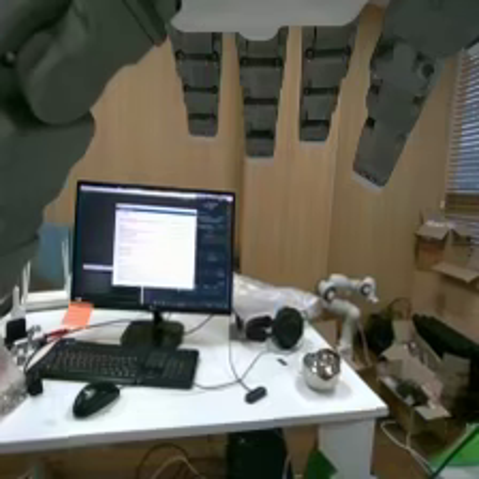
the shiny silver ball, width
Report lengths in cm. Roughly is fine.

11 cm.

Where along the depth axis is the shiny silver ball, counting from the camera in cm? Roughly is fine.

85 cm.

What is the Euclidean distance between the keyboard and the monitor in cm? Roughly is fine.

30 cm.

How far does the mouse lie from the point of view of this shot in cm? Roughly is fine.

69 cm.

